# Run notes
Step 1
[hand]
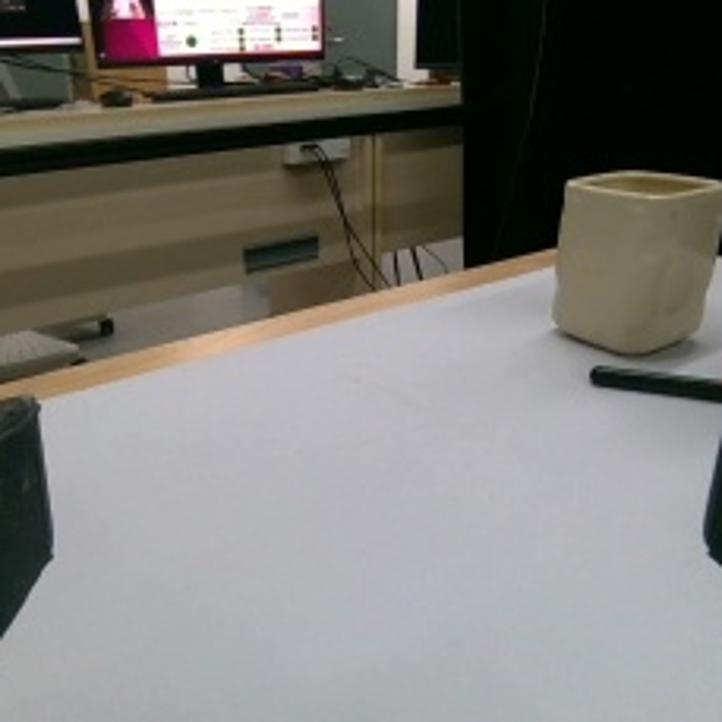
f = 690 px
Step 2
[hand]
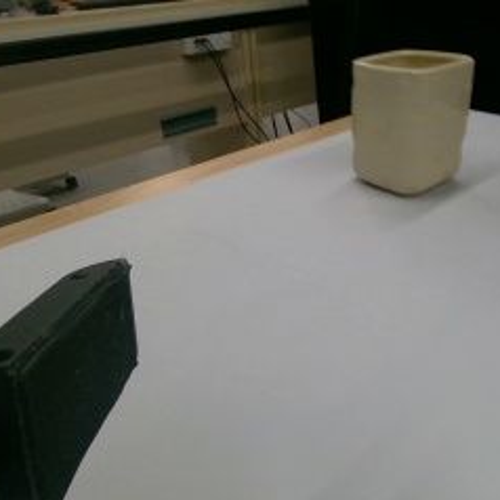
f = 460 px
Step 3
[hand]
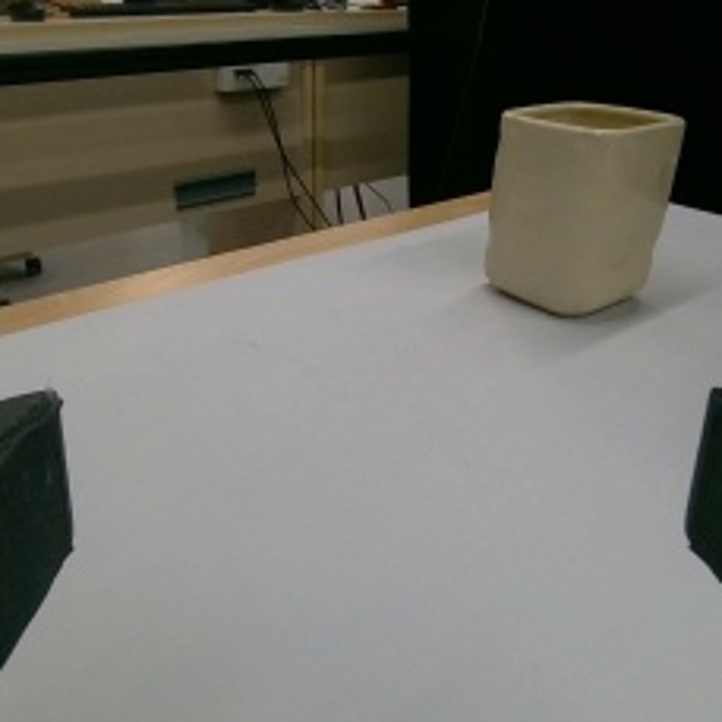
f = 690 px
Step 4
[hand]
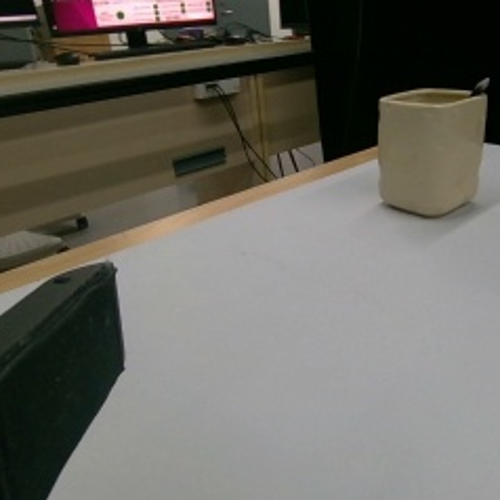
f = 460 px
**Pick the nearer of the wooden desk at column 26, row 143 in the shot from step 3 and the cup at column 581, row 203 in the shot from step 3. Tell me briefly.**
Should be the cup.

